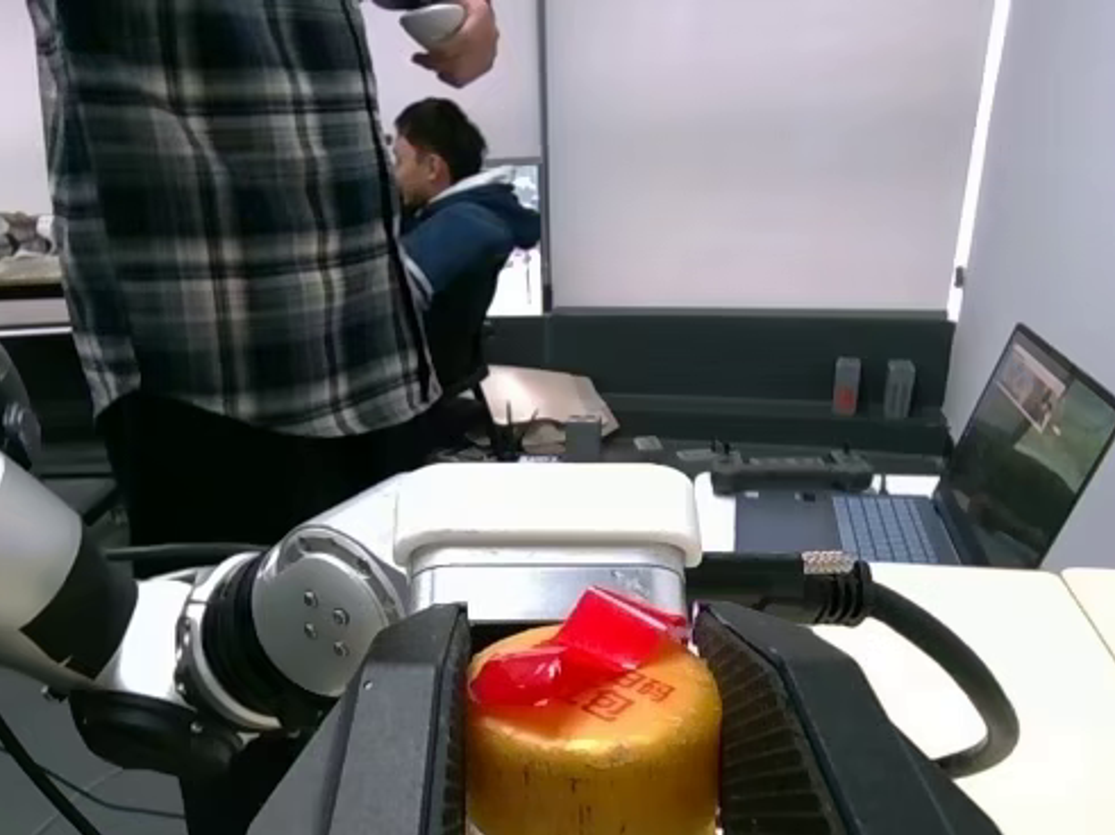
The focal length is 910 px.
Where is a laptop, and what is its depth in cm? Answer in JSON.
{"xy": [1025, 445], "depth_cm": 90.7}
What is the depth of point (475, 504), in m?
0.128
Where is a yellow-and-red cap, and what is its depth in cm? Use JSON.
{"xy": [591, 706], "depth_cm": 8.9}
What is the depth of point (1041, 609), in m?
0.592
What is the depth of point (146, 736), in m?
0.322
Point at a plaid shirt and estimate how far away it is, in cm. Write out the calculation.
Pixel: (266, 205)
Edges: (57, 236), (395, 188)
Size in the image = √((395 - 57)² + (236 - 188)²) = 341 px
True size ≈ 28.9 cm
Distance = focal length × true size / size in the image = 910 × 28.9 / 341 = 77.1 cm
